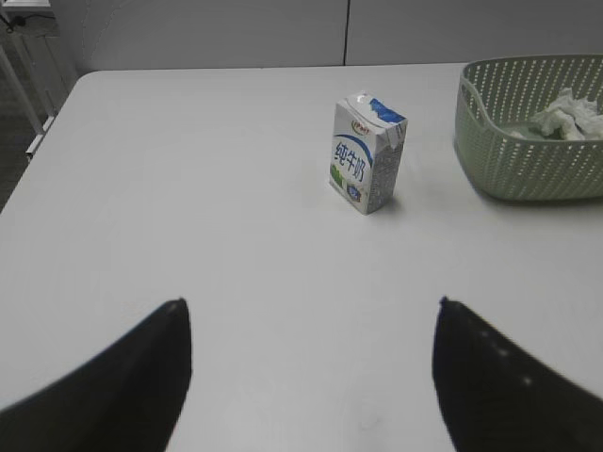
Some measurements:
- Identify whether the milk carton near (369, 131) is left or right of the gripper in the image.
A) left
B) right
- B
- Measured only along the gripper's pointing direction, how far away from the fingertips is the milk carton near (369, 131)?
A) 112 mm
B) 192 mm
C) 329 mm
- C
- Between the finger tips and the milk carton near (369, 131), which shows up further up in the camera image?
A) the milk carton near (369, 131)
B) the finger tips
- A
